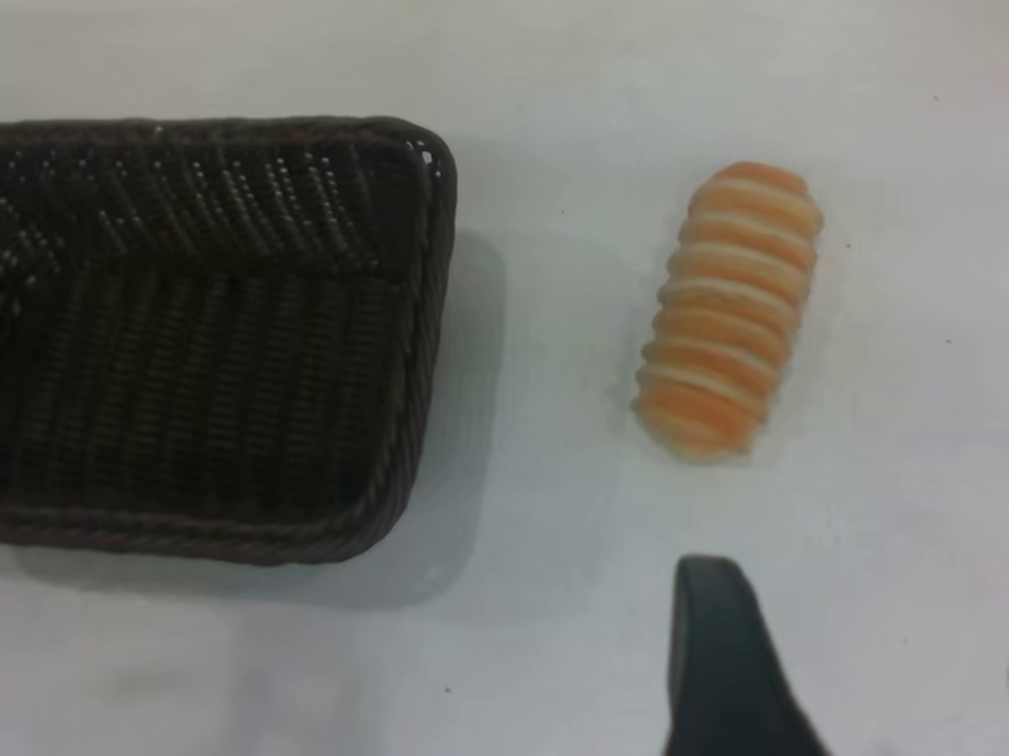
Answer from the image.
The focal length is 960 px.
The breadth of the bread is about 0.062 m.
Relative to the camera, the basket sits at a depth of 0.381 m.
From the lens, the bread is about 0.409 m away.
